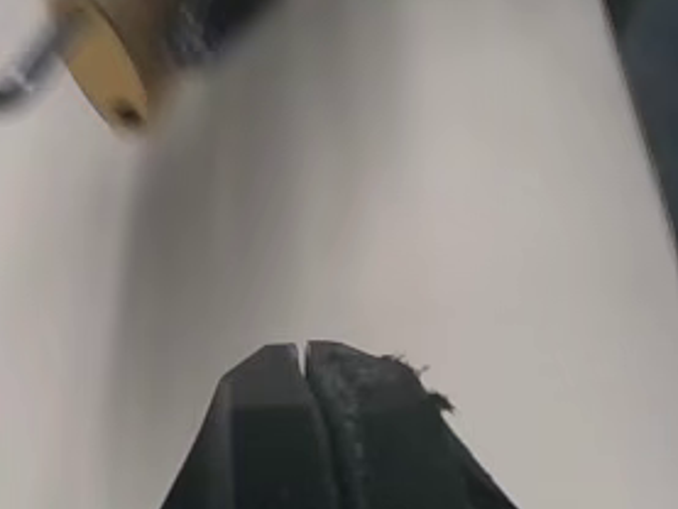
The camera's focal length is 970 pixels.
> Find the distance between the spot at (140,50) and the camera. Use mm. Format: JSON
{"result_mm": 117}
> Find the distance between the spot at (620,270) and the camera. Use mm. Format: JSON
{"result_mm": 221}
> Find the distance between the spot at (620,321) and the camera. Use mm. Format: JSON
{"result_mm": 212}
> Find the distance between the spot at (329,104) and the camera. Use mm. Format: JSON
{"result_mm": 265}
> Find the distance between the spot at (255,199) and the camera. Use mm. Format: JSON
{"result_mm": 242}
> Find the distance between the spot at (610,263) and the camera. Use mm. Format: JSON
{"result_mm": 222}
